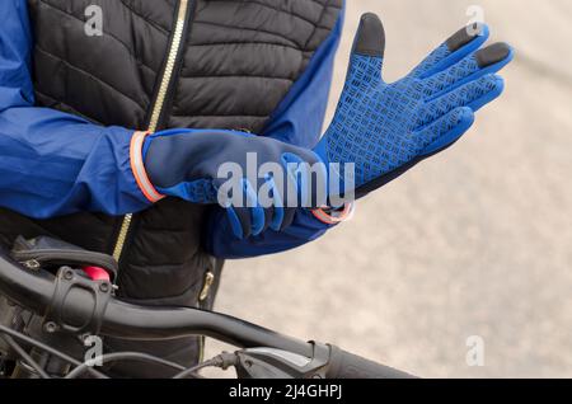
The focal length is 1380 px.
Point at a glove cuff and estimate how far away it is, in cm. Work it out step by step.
Location: (141, 168)
Endpoints: (134, 134), (151, 202)
Apparent size = √((151 - 134)² + (202 - 134)²) = 70 px
Actual size ≈ 7.3 cm
Depth = focal length · actual size / apparent size = 1380 · 7.3 / 70 = 143.9 cm
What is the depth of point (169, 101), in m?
1.515
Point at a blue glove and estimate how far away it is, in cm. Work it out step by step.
Location: (408, 106)
Endpoints: (322, 159), (505, 45)
Apparent size = √((505 - 322)² + (159 - 45)²) = 216 px
Actual size ≈ 22.9 cm
Depth = focal length · actual size / apparent size = 1380 · 22.9 / 216 = 146.3 cm
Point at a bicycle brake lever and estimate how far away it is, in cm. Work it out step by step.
Location: (282, 363)
Endpoints: (235, 365), (327, 362)
Apparent size = √((327 - 235)² + (365 - 362)²) = 92 px
Actual size ≈ 8.1 cm
Depth = focal length · actual size / apparent size = 1380 · 8.1 / 92 = 121.5 cm
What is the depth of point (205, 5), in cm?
150.5
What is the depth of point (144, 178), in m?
1.431
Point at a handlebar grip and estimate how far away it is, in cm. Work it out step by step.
Location: (359, 367)
Endpoints: (329, 362), (415, 377)
Apparent size = √((415 - 329)² + (377 - 362)²) = 87 px
Actual size ≈ 7.9 cm
Depth = focal length · actual size / apparent size = 1380 · 7.9 / 87 = 125.3 cm
